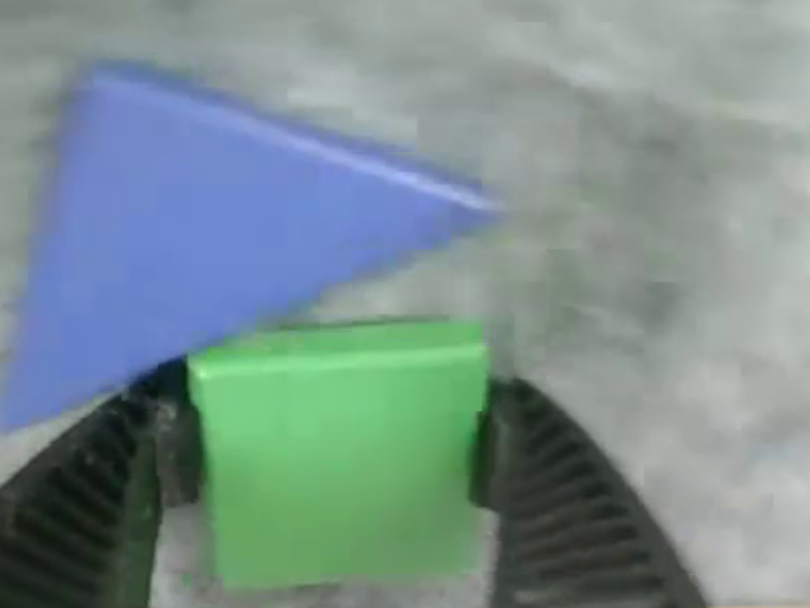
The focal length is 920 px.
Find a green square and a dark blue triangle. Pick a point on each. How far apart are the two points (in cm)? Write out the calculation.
Green square: pixel (339, 430), depth ≈ 11.3 cm
Dark blue triangle: pixel (199, 213), depth ≈ 10.1 cm
Gap across the image ≈ 3.1 cm
Depth gap = 11.3 - 10.1 = 1.2 cm
Straight-line distance = sqrt(gap across the image^2 + depth gap^2) = sqrt(3.1^2 + 1.2^2) = 3.3 cm
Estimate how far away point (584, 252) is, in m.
0.112
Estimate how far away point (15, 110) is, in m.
0.101
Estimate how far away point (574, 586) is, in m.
0.087
